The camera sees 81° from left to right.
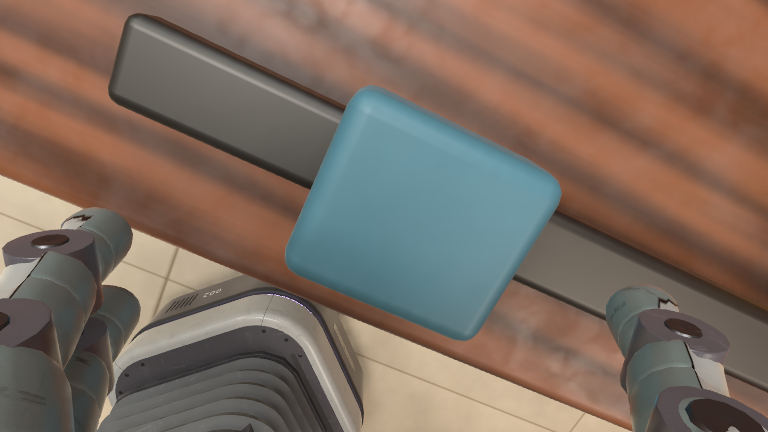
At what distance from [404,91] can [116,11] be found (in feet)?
0.570

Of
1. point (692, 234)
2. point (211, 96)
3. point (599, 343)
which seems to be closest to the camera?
point (211, 96)

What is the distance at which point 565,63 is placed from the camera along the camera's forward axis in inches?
10.59

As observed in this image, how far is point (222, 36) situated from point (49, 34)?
4.01 inches

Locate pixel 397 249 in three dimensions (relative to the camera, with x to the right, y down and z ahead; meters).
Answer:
(0.006, 0.014, 0.192)

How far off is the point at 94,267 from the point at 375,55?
0.209 meters

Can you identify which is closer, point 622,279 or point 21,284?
point 21,284

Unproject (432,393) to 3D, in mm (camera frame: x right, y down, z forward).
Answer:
(136, 498, 1253)

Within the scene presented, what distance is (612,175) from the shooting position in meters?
0.291

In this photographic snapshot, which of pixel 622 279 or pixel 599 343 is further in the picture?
pixel 599 343

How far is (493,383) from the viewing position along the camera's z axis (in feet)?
4.077

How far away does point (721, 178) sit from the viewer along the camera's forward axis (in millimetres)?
292

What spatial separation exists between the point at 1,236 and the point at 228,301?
631 millimetres

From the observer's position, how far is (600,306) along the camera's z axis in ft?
0.892

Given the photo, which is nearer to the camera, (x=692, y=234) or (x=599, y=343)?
(x=692, y=234)

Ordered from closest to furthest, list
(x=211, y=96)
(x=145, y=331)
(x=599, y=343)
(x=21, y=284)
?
(x=21, y=284) → (x=211, y=96) → (x=599, y=343) → (x=145, y=331)

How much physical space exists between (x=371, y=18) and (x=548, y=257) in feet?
0.570

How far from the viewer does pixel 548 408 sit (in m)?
1.271

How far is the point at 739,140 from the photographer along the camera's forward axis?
284 mm

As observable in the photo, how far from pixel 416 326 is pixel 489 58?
0.623 feet

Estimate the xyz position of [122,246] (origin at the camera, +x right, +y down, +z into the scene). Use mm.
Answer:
(-67, 8, 114)

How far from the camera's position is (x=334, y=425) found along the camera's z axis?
3.176 feet

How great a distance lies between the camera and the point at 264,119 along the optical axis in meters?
0.235
